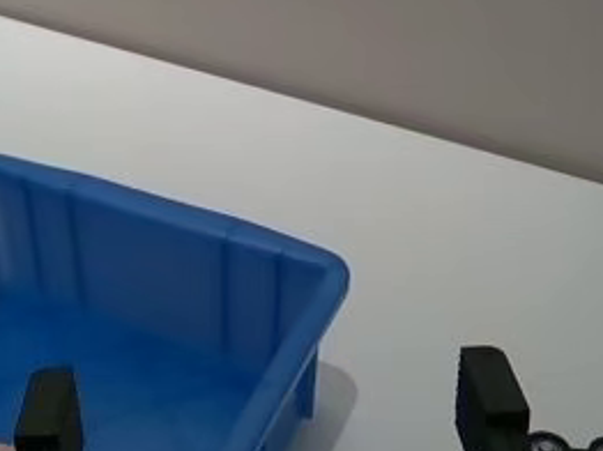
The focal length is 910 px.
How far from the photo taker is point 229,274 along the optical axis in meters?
0.370

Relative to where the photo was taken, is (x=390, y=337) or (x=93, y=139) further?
(x=93, y=139)

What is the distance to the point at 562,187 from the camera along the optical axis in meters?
0.516

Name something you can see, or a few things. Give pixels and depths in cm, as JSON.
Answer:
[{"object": "box", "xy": [270, 410], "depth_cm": 29.6}]

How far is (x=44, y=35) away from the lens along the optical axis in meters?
0.618

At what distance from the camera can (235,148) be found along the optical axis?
52.9 cm

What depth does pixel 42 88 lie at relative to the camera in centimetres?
57.0

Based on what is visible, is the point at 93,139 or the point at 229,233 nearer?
the point at 229,233

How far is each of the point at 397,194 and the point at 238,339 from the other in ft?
0.504

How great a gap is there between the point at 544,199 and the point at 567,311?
0.282 feet

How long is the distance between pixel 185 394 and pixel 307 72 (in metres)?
0.257

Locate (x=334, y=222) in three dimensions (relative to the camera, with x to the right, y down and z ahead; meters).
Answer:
(0.017, -0.002, 0.484)

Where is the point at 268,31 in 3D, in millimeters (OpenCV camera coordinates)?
(-21, -123, 566)

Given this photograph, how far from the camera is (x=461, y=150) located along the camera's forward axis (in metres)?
0.536

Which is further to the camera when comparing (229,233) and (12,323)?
(12,323)

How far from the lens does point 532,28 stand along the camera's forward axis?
1.622ft

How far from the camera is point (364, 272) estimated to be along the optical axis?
0.455 m

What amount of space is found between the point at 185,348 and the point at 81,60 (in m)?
0.273
